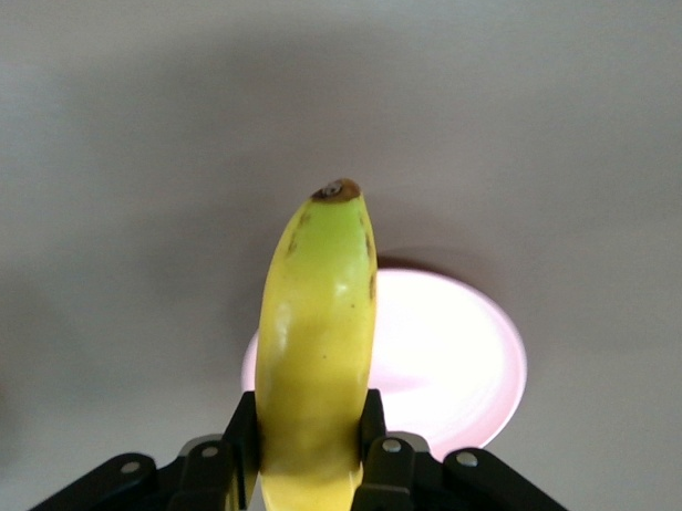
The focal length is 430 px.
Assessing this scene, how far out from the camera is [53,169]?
26.1 cm

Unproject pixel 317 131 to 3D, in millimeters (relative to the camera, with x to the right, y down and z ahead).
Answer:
(-14, -72, 248)

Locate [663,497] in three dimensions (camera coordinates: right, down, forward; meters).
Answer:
(0.297, 0.223, 0.393)

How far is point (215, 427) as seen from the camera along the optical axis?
36.2 centimetres

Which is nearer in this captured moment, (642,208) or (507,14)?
(507,14)

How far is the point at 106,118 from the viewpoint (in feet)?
0.81

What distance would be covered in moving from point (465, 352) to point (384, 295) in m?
0.08

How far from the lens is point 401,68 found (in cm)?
23.2

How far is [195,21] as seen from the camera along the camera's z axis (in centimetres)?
22.3

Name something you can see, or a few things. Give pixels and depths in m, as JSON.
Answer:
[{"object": "banana", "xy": [318, 343], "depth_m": 0.124}, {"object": "pink plate", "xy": [448, 366], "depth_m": 0.317}]

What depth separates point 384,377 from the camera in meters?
0.32

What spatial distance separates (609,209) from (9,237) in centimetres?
39.1

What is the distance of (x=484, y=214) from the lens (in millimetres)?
270

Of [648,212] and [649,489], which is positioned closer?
[648,212]

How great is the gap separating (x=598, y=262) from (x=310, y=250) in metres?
0.24

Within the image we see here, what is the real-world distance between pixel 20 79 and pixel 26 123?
2.5 centimetres

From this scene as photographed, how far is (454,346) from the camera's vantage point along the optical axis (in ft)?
1.01

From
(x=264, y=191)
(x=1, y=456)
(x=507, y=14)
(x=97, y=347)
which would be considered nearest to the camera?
(x=507, y=14)
